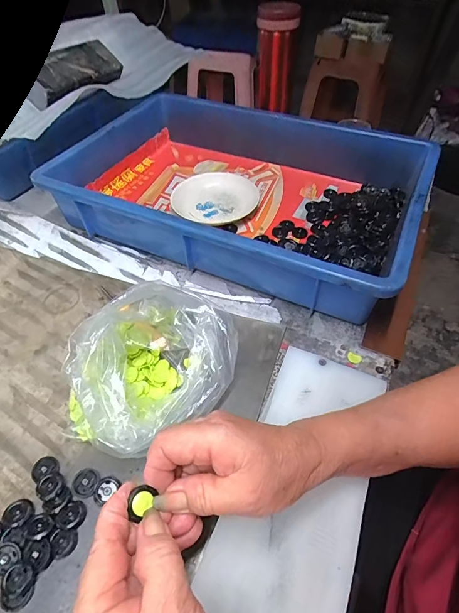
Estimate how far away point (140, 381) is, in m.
0.258
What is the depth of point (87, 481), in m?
0.279
